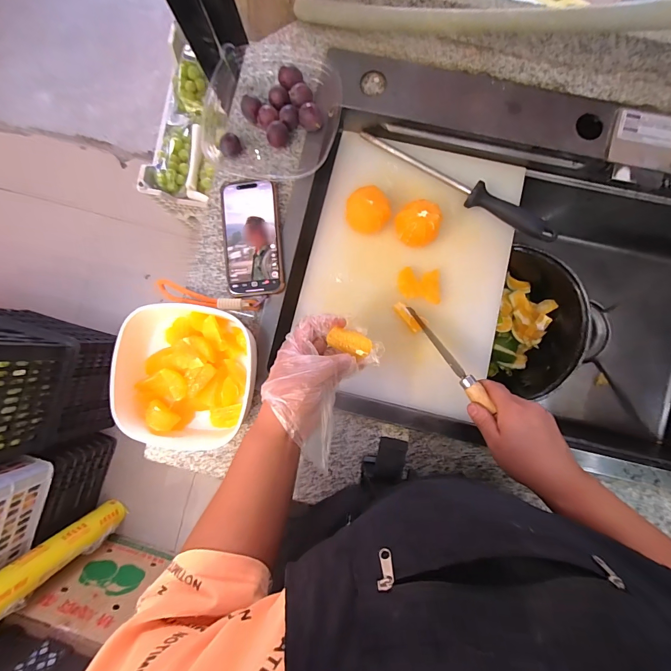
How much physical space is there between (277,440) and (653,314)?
819mm

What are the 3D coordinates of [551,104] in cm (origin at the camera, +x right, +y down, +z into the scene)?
(27.6, -29.5, 44.1)

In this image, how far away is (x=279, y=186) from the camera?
0.464 meters

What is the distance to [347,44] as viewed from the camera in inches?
17.97

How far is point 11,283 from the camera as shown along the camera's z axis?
4.519 feet

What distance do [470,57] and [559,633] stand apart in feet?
1.933

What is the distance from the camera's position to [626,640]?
17.7cm

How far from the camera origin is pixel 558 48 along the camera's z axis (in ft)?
1.412

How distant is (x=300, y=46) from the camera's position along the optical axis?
1.502 ft

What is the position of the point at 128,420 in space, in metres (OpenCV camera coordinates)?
(-0.263, 0.108, 0.440)

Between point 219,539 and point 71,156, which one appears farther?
point 71,156

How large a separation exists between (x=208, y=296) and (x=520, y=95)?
48.4 centimetres

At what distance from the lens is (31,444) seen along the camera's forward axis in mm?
1090

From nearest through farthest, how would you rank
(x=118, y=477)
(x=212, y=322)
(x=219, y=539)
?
(x=219, y=539) < (x=212, y=322) < (x=118, y=477)

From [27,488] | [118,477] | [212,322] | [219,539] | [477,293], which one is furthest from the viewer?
[118,477]

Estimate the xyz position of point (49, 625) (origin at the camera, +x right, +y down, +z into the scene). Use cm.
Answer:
(-78.1, 79.3, 94.6)

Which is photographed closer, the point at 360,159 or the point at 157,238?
the point at 360,159

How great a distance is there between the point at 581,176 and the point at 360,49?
13.91 inches

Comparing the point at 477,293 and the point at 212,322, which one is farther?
the point at 477,293

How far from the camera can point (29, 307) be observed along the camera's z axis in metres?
1.412

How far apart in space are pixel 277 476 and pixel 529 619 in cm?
22.1

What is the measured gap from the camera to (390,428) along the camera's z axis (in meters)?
0.458

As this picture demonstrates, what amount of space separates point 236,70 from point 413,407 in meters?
0.506
